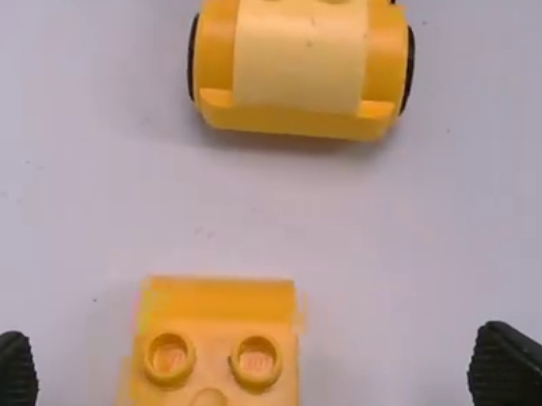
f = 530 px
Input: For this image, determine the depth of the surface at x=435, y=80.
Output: The depth is 0.170 m.
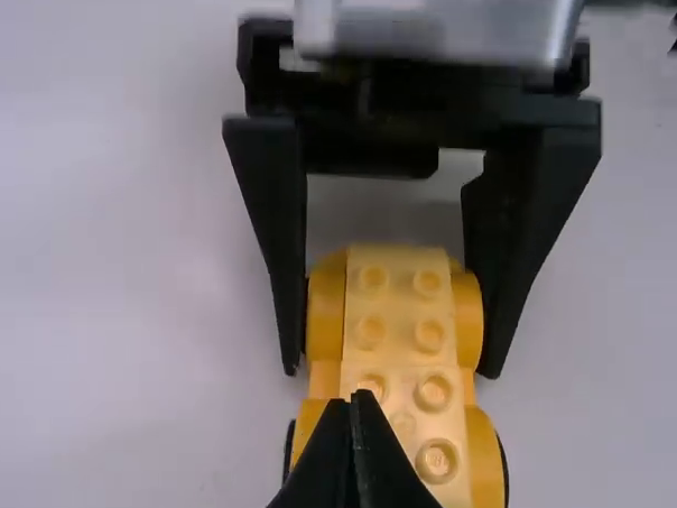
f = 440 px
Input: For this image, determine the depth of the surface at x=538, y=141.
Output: The depth is 0.120 m.
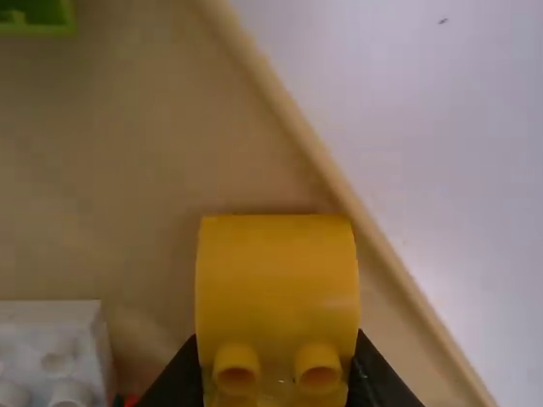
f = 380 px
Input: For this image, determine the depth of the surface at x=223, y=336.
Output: The depth is 0.074 m.
